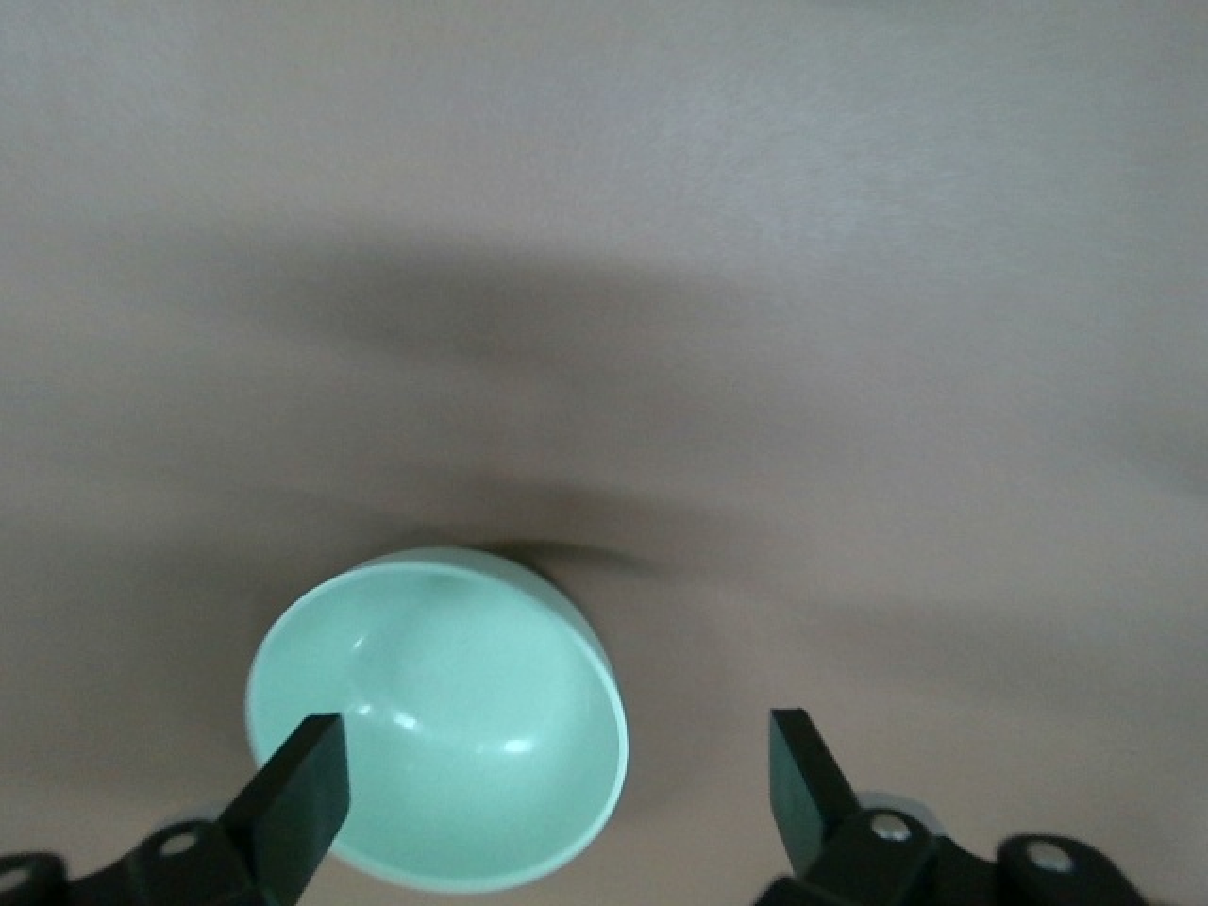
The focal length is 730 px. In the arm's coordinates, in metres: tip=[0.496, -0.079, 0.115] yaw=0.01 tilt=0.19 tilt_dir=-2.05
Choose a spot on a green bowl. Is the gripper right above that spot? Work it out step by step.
Green bowl: pixel (467, 678)
Going straight down, the gripper lands at: (605, 527)
Error right in the image: about -0.056 m
Error up in the image: about -0.064 m
Image right, in the arm's axes = (cos(yaw), sin(yaw)) = (cos(0.01), sin(0.01)) = (1.000, 0.010)
Image up, in the arm's axes = (-sin(yaw), cos(yaw)) = (-0.010, 1.000)
Move = error right * image right + error up * image up = -0.056 * (1.000, 0.010) + (-0.064) * (-0.010, 1.000) = (-0.055, -0.065) m
New position = tip + move = (0.496, -0.079) + (-0.055, -0.065) = (0.441, -0.144) m
Distance to move = sqrt((-0.055)^2 + (-0.065)^2) = 0.085 m
Lined up (within 0.02 m)? 0.085 >= 0.02, so no
